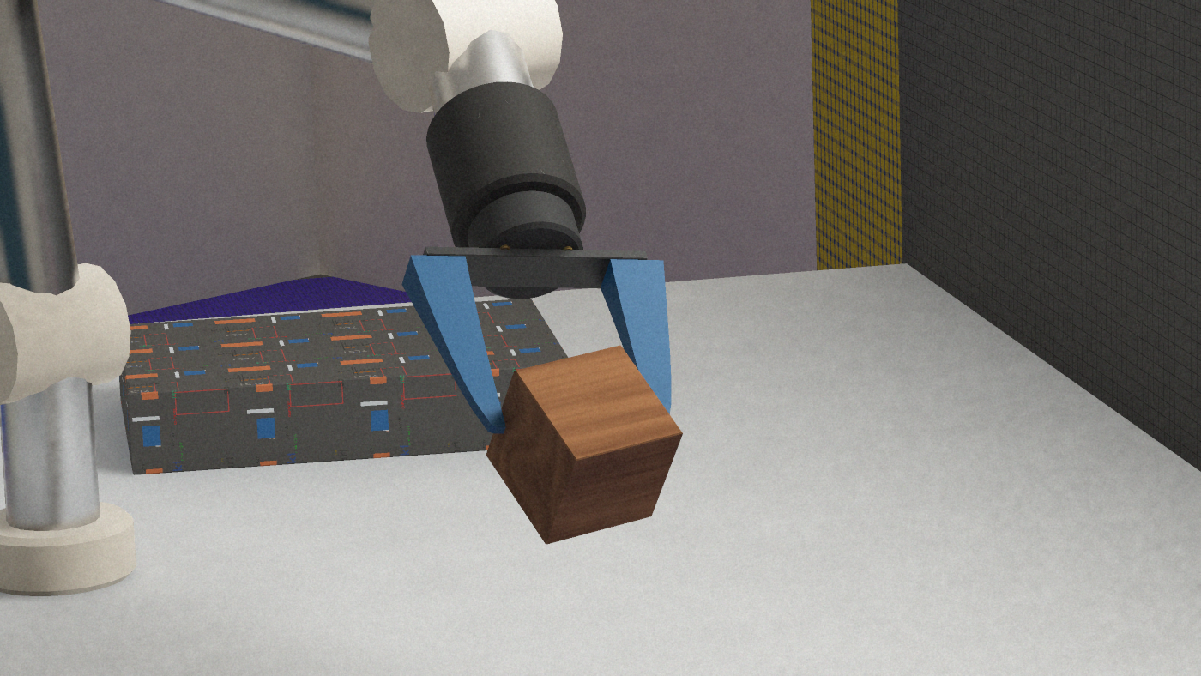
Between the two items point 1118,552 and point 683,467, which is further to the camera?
point 683,467

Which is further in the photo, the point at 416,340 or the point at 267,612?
the point at 416,340

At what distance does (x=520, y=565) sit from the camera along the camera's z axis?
8.301 ft

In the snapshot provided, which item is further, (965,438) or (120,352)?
(965,438)

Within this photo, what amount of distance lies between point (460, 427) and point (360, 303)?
4647mm

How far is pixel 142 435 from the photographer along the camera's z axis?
2.76 metres

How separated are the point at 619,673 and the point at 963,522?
0.35 m

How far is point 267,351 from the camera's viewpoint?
2861mm

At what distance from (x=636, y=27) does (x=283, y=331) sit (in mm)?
4071

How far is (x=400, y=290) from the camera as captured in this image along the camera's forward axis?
24.666 ft

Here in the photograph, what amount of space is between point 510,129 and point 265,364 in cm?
64.0

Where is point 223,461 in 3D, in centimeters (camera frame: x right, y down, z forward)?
(-24.4, 8.0, 277.5)

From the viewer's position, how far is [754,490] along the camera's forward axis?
105.49 inches

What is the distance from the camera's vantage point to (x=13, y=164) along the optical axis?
2474mm

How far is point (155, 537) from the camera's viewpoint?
261.9cm

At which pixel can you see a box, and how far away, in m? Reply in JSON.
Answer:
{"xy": [311, 387], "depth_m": 2.773}

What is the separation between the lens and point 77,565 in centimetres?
249.7

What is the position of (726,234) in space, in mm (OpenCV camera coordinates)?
(201, -166, 6881)
